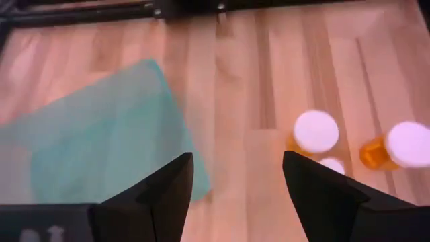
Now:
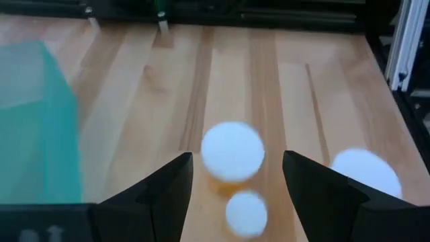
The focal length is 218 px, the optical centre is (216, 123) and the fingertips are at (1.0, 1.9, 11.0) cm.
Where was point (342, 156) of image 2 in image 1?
[396, 131]
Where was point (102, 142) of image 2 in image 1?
[202, 126]
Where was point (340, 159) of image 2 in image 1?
[395, 134]
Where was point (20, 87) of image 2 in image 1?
[133, 91]
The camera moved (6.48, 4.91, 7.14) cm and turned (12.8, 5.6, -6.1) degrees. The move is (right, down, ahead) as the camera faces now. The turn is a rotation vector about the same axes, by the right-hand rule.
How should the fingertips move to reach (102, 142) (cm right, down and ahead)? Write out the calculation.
Match in image 1: (202, 126)
Lens distortion: small
With the camera's turn undone = (202, 126) rotated by (-12.8, -5.6, 6.1) degrees = (177, 173)
Parallax in x = 177 - 102 = 75 px
Pixels from centre = 177 - 216 = -39 px
Depth = (focal length × move right - pixels from centre × move ahead) / parallax = (218 × 6.48 - (-39) × 7.14) / 75 = (1412.64 - (-278.46)) / 75 = 1691.1 / 75 = 22.5 cm
Right of the camera = (x - centre x) × depth / focal length = (102 - 216) × 22.5 / 218 = -11.8 cm
Down from the camera = (y - centre y) × depth / focal length = (142 - 123) × 22.5 / 218 = 2.0 cm
From the fingertips = (right, down, depth) - fingertips = (-11.8, 2.0, 22.5) - (1.0, 1.9, 11.0) = (-12.8, 0.1, 11.5) cm
Between the fingers? no
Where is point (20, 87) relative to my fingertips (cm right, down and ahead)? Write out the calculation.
Match in image 1: (133, 91)
Lens distortion: small
With the camera's turn undone = (133, 91) rotated by (-12.8, -5.6, 6.1) degrees = (110, 130)
Parallax in x = 110 - 20 = 90 px
Pixels from centre = 110 - 216 = -106 px
Depth = (focal length × move right - pixels from centre × move ahead) / parallax = (218 × 6.48 - (-106) × 7.14) / 90 = (1412.64 - (-756.84)) / 90 = 2169.48 / 90 = 24.1 cm
Right of the camera ≈ -22.0 cm
Down from the camera ≈ -4.1 cm
From the fingertips = (right, down, depth) - fingertips = (-22.0, -4.1, 24.1) - (1.0, 1.9, 11.0) = (-23.0, -6.0, 13.1) cm
Between the fingers? no
